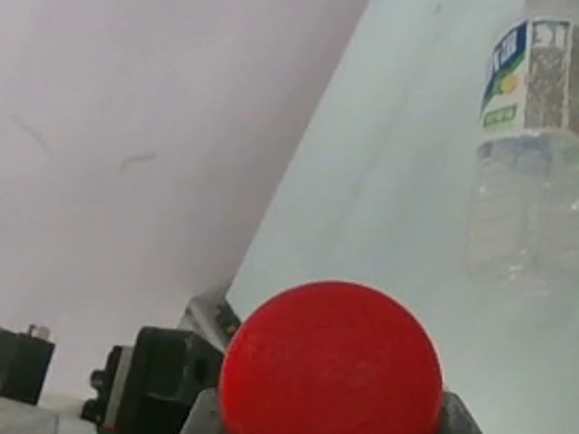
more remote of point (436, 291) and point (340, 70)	Point (340, 70).
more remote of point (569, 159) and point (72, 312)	Point (72, 312).
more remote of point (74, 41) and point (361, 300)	Point (74, 41).
